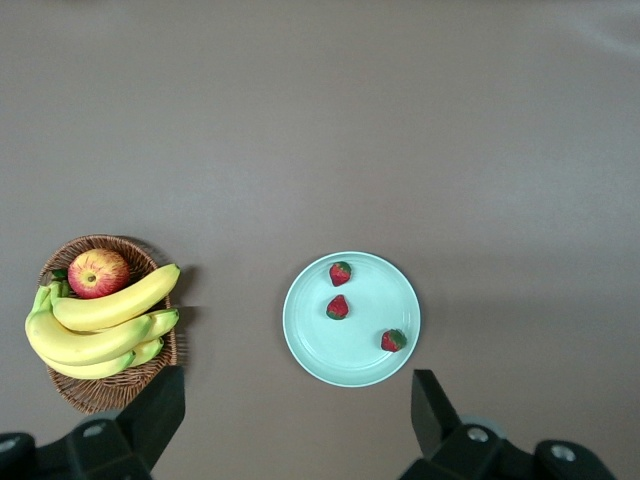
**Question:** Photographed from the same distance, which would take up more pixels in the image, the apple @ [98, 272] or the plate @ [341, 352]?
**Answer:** the plate

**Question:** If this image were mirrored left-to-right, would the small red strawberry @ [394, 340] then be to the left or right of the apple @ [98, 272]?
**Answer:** left

